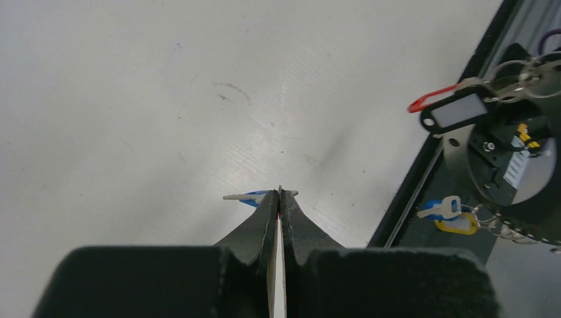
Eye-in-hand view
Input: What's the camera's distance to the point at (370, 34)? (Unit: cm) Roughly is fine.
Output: 38 cm
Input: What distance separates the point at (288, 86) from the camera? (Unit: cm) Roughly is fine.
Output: 34 cm
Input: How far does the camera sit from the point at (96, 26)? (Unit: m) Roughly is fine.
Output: 0.29 m
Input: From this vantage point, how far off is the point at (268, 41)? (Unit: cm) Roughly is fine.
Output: 34 cm
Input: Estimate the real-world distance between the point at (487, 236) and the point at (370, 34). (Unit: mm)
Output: 316 mm
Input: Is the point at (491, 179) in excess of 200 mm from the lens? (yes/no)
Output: Yes
